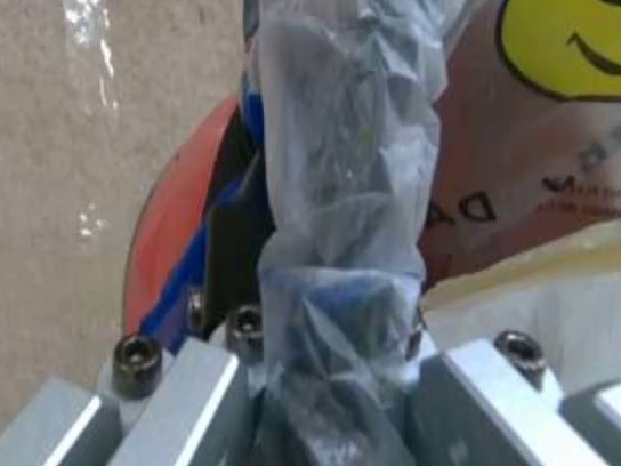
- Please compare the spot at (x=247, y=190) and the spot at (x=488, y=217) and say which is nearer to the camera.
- The spot at (x=247, y=190)
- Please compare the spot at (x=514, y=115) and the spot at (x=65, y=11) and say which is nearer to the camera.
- The spot at (x=514, y=115)
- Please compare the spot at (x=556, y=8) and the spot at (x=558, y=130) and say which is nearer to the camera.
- The spot at (x=556, y=8)
